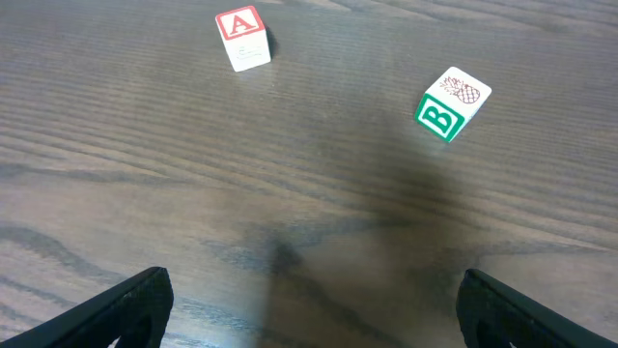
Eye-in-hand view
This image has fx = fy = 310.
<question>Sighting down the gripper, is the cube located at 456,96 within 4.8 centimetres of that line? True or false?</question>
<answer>false</answer>
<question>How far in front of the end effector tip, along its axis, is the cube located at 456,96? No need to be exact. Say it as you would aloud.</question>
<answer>twelve centimetres</answer>
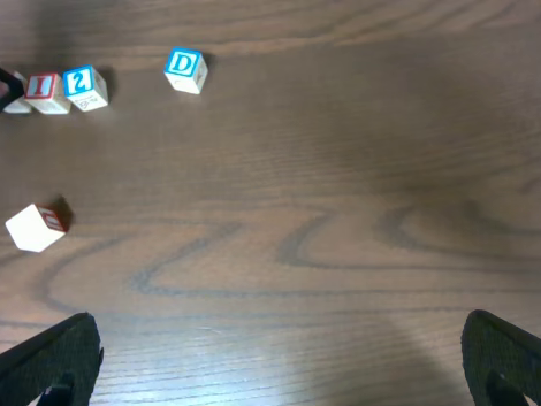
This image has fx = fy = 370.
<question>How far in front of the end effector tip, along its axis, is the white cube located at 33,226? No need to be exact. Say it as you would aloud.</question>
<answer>twenty-two centimetres</answer>
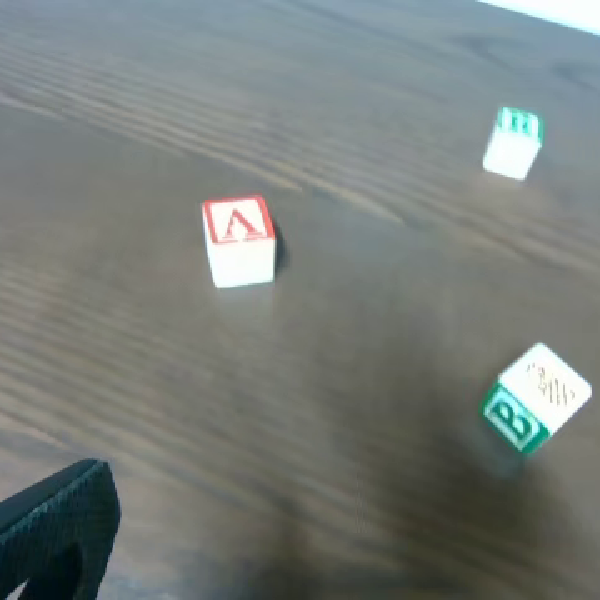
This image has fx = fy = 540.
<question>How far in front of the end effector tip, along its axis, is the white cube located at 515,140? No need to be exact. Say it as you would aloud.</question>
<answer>twenty-eight centimetres</answer>
